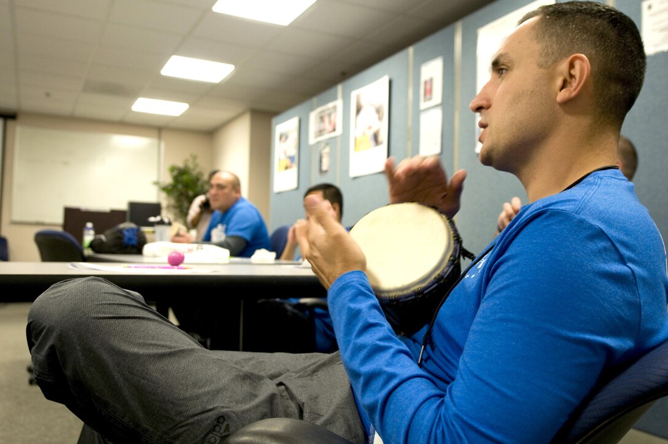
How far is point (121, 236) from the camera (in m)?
3.244
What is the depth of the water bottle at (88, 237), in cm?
408.6
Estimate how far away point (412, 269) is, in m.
0.910
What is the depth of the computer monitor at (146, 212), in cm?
533.4
